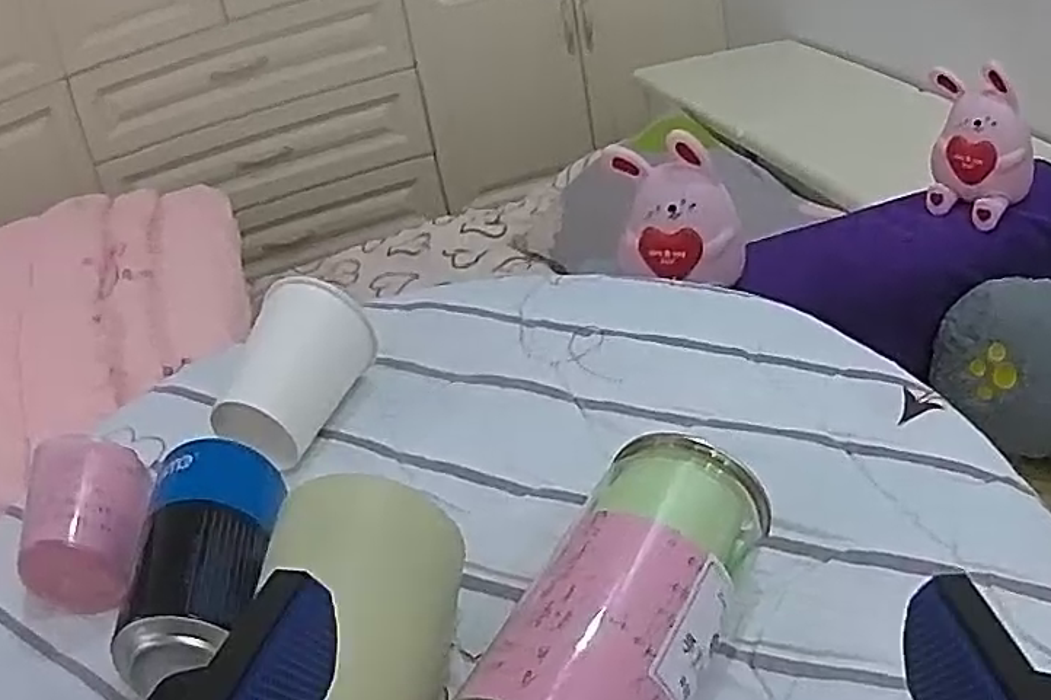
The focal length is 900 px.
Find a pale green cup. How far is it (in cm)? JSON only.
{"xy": [371, 639], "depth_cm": 28.3}
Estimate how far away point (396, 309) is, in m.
0.573
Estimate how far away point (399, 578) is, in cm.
30.6
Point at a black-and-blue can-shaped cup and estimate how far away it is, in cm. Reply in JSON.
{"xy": [204, 552], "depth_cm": 32.1}
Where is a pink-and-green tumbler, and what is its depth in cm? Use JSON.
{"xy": [612, 654], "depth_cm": 26.0}
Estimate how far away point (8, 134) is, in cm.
164.5
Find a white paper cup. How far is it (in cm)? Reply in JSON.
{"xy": [299, 363], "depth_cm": 44.6}
